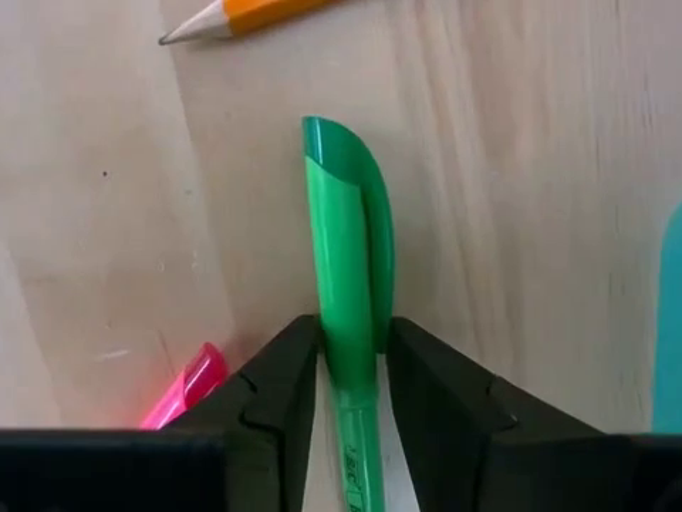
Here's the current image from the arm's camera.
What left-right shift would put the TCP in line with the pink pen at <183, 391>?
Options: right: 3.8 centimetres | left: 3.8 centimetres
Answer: left: 3.8 centimetres
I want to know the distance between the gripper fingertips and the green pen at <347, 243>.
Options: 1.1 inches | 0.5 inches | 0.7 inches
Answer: 1.1 inches
